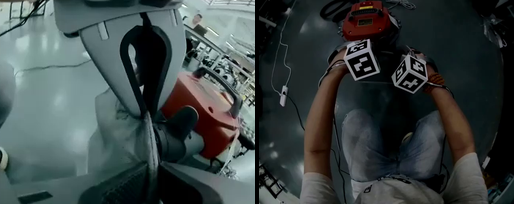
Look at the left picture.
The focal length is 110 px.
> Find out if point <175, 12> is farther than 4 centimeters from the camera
yep
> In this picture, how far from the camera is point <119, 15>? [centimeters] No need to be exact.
8 centimeters
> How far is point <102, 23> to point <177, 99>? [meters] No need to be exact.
0.15 meters
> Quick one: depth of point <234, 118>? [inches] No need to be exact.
6 inches
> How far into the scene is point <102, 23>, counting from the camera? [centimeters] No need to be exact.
9 centimeters
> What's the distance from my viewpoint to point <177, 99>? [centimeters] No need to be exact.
17 centimeters
